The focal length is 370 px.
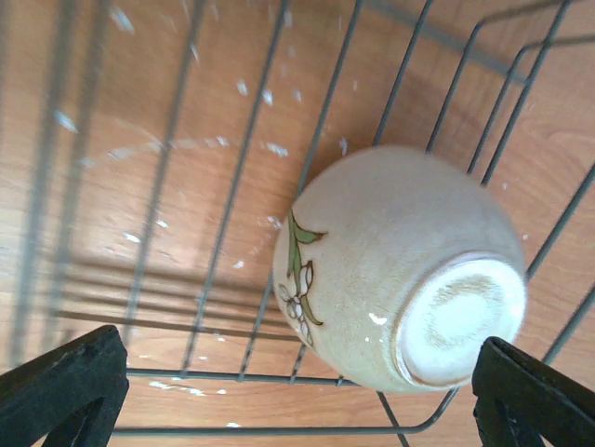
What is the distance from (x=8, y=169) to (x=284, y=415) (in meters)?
0.214

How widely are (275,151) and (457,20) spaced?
0.112 m

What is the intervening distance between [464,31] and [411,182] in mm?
100

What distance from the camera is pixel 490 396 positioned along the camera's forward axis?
8.7 cm

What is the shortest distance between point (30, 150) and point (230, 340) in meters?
0.136

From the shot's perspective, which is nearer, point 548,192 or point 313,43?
point 313,43

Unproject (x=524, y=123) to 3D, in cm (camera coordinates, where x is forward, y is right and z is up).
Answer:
(21.4, 13.6, 5.8)

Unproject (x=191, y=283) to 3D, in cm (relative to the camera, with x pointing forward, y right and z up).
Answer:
(19.0, -5.5, -3.2)

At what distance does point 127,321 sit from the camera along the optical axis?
18.7 cm

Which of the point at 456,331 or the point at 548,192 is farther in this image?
the point at 548,192

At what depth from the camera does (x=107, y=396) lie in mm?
82

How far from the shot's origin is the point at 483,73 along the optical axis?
193 mm

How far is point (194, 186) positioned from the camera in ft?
0.562

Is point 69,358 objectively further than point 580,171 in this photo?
No

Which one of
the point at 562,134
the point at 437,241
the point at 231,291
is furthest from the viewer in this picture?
the point at 562,134

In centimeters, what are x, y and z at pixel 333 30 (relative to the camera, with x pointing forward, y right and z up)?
(16.3, 1.6, 8.6)

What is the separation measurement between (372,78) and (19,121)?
6.02 inches

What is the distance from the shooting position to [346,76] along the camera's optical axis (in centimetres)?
17.3

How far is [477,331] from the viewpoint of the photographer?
0.143 m

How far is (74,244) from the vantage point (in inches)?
6.50

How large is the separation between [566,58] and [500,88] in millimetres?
46

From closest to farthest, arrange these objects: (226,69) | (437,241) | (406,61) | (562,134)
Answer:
(437,241) < (226,69) < (406,61) < (562,134)

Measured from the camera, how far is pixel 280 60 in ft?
0.530
